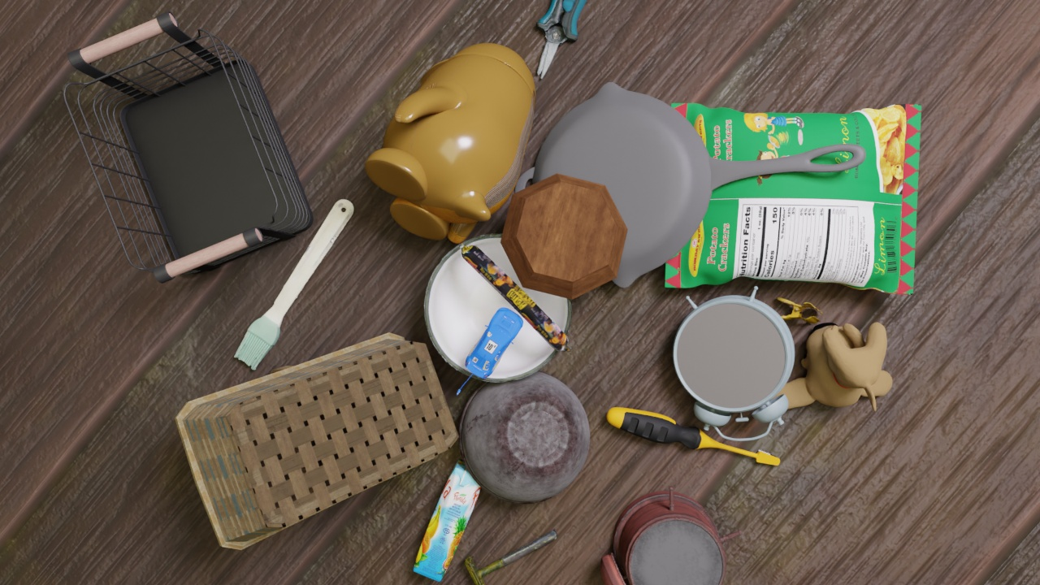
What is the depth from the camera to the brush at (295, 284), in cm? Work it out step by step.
Edge pixels: (353, 204), (242, 362)
True span across the view ≈ 21.7 cm
Apparent span = sqrt((353 - 242)^2 + (362 - 204)^2) = 193 px
Focal length ≈ 750 px
Distance = focal length * true span / apparent span = 750 * 21.7 / 193 = 84.3 cm
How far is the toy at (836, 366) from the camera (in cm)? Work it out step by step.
Edge pixels: (781, 389), (890, 389)
True span across the view ≈ 11.4 cm
Apparent span = 890 - 781 = 109 px
Distance = focal length * true span / apparent span = 750 * 11.4 / 109 = 78.4 cm
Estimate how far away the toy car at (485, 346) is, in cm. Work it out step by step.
Edge pixels: (513, 310), (457, 395)
True span across the view ≈ 10.1 cm
Apparent span = sqrt((513 - 457)^2 + (395 - 310)^2) = 102 px
Distance = focal length * true span / apparent span = 750 * 10.1 / 102 = 74.3 cm
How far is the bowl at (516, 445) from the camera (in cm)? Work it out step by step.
Edge pixels: (459, 437), (590, 437)
True span across the view ≈ 13.7 cm
Apparent span = 590 - 459 = 131 px
Distance = focal length * true span / apparent span = 750 * 13.7 / 131 = 78.4 cm
